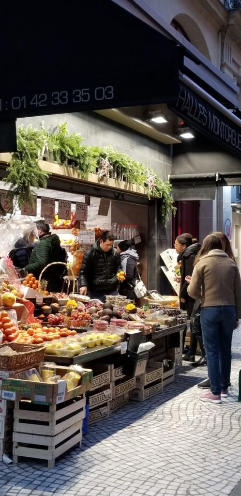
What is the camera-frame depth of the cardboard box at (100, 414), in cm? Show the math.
Edges: (108, 402), (89, 424)
Real span parallel to the image plane ≈ 29.8 cm
Span in the image = √((108 − 89)² + (424 − 402)²) = 29 px
Focal length ≈ 540 px
Depth = focal length × real span ÷ span in the image = 540 × 29.8 ÷ 29 = 554.9 cm
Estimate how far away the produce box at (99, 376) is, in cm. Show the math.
Edges: (94, 364), (94, 389)
Real span parallel to the image plane ≈ 27.1 cm
Span in the image = 389 − 364 = 25 px
Depth = focal length × real span ÷ span in the image = 540 × 27.1 ÷ 25 = 585.4 cm
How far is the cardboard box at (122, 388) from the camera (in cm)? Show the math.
Edges: (112, 393), (135, 381)
Real span parallel to the image plane ≈ 29.1 cm
Span in the image = √((135 − 112)² + (393 − 381)²) = 26 px
Depth = focal length × real span ÷ span in the image = 540 × 29.1 ÷ 26 = 604.4 cm
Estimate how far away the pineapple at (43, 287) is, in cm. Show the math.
Edges: (42, 279), (44, 295)
Real span parallel to the image plane ≈ 21.8 cm
Span in the image = √((44 − 42)² + (295 − 279)²) = 16 px
Depth = focal length × real span ÷ span in the image = 540 × 21.8 ÷ 16 = 735.8 cm
